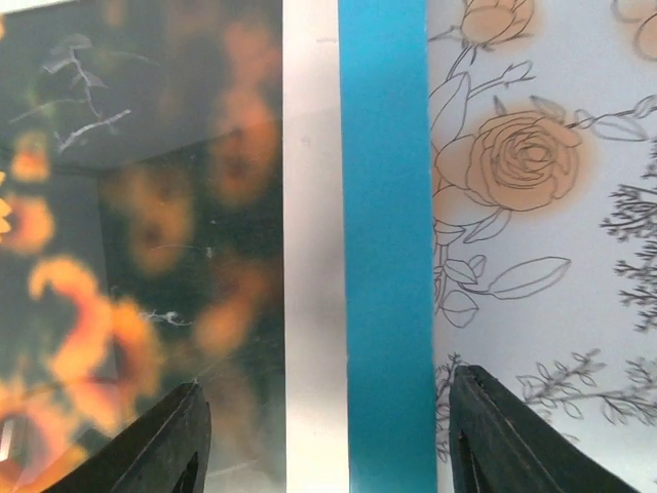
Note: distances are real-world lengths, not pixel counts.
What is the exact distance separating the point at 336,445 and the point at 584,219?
8.7 centimetres

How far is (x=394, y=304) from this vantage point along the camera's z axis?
11.0 cm

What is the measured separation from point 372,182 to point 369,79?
0.03 m

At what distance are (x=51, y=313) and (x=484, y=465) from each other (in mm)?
137

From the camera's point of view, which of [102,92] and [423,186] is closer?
[423,186]

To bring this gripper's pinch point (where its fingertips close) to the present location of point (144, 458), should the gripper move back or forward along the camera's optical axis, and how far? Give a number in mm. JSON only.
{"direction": "back", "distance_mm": 35}

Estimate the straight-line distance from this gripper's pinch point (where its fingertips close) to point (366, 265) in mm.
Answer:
37

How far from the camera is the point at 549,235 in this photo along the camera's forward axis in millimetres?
114

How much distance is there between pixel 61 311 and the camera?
14.1 cm

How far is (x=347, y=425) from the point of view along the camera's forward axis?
11.1cm

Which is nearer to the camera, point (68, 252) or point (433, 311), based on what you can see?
point (433, 311)

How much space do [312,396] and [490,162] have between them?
3.12 inches

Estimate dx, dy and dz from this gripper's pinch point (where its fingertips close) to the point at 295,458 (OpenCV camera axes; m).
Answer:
(-0.005, 0.024, 0.027)

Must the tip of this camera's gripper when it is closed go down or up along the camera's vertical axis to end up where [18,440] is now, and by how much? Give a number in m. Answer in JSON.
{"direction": "down", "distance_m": 0.032}

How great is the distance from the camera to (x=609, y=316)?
0.11 meters

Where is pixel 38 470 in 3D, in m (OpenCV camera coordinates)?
(-0.098, 0.076, 0.141)

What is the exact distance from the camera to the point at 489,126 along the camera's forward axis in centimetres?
11.8

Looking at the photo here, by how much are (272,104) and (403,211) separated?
0.159 ft

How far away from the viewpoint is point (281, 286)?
0.407 ft

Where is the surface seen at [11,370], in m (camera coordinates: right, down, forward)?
(-0.110, 0.043, 0.145)

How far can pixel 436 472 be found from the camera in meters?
0.11

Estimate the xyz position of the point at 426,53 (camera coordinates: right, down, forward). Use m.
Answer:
(0.024, -0.048, 0.111)

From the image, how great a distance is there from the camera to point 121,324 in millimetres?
135

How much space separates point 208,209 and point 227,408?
5.8cm
